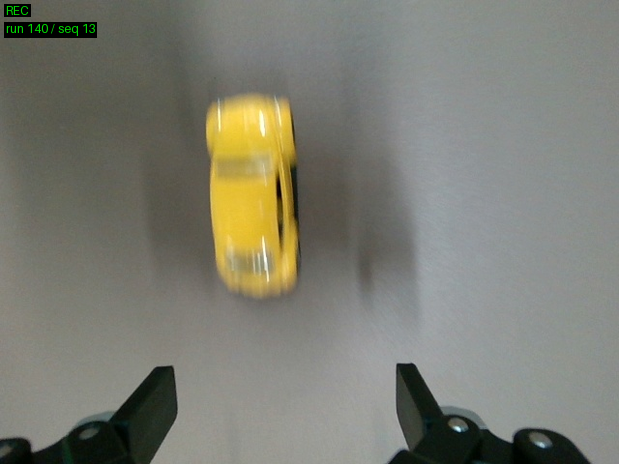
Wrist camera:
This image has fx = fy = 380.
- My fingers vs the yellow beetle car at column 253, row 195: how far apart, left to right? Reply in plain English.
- 16 millimetres left to line up with the yellow beetle car at column 253, row 195.
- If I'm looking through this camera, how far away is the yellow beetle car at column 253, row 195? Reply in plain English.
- It's roughly 171 millimetres from the lens.
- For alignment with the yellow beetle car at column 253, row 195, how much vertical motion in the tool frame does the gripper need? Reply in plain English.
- Should be 76 millimetres up.
